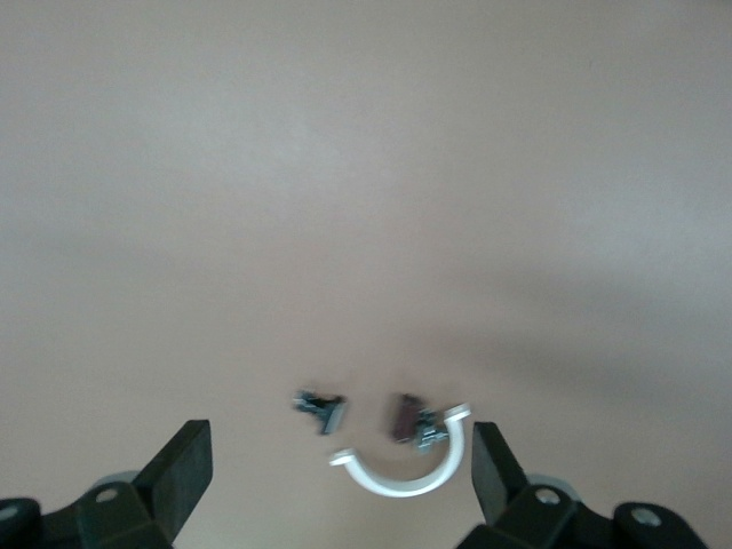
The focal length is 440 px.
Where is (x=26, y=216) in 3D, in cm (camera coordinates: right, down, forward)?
(-48.2, -8.8, 61.8)

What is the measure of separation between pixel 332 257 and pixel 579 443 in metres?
0.420

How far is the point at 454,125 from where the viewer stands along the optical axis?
0.551 meters

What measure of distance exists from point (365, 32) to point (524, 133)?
9.14 inches

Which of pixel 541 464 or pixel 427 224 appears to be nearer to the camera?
pixel 427 224

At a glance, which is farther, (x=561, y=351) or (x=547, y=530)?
(x=561, y=351)

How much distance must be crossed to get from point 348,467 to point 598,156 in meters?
0.533

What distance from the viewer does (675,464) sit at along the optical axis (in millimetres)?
594

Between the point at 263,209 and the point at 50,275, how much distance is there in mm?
330

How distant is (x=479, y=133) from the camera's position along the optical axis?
1.803 feet

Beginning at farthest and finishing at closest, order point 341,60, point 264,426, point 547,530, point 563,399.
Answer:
point 264,426 > point 563,399 > point 341,60 > point 547,530

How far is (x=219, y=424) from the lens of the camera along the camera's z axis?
643 millimetres

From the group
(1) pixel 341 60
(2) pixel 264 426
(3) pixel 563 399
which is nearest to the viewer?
(1) pixel 341 60

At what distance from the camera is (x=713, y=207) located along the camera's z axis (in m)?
0.539

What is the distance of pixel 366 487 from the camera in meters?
0.638

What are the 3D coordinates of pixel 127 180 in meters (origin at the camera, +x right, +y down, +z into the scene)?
(-0.329, -0.135, 0.598)

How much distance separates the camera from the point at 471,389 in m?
0.602

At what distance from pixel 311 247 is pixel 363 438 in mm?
279

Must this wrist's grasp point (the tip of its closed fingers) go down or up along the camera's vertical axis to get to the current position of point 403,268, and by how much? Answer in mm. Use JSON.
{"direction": "up", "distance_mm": 77}

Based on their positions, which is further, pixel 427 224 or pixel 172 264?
pixel 172 264

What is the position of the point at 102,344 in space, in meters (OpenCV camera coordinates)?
(-0.388, 0.095, 0.639)

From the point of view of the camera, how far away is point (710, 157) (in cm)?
53.1

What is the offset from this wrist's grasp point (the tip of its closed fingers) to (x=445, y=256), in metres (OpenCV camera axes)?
(0.109, -0.092, 0.413)

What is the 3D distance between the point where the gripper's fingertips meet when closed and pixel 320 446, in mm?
506

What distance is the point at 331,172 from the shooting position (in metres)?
0.573

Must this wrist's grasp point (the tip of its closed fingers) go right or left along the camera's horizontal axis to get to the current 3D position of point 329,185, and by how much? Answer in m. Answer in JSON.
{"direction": "left", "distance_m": 0.041}

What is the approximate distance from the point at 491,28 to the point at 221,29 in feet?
1.101
